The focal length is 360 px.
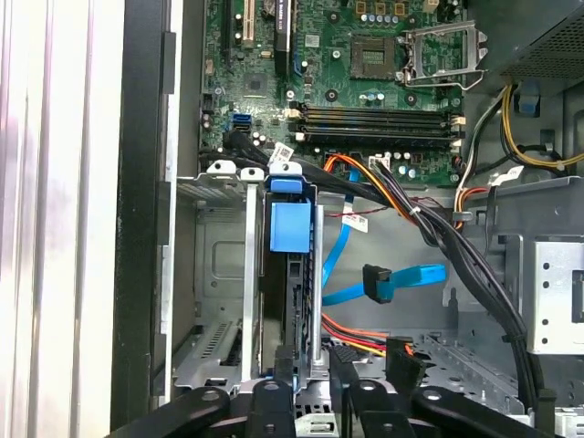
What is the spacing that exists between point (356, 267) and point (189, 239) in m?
0.16

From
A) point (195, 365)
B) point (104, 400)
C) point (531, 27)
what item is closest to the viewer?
point (104, 400)

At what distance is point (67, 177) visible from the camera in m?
0.17

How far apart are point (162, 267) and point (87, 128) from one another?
77mm

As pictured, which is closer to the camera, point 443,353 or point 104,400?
point 104,400

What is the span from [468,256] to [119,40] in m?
0.26

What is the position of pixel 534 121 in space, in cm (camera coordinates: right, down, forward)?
(24.1, -10.0, 35.3)

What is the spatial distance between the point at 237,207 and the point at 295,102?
0.359 ft

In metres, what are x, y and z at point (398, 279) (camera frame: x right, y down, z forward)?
(0.066, 0.034, 0.221)

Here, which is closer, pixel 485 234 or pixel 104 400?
pixel 104 400

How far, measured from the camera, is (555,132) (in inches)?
13.90

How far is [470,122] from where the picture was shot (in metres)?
0.35

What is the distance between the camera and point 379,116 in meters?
0.33

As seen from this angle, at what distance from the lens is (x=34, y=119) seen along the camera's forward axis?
0.562 feet

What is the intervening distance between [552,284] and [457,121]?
178 mm

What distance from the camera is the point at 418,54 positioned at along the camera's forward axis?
33.2 centimetres

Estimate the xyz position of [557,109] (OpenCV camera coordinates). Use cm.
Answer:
(26.4, -11.2, 35.4)

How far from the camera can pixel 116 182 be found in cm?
17.5

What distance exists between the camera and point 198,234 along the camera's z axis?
1.128 ft

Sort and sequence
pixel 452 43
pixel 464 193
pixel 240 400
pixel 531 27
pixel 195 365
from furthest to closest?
1. pixel 452 43
2. pixel 464 193
3. pixel 531 27
4. pixel 195 365
5. pixel 240 400

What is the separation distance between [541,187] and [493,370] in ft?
0.48

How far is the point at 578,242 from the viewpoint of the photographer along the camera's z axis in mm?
194

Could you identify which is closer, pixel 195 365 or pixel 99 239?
pixel 99 239
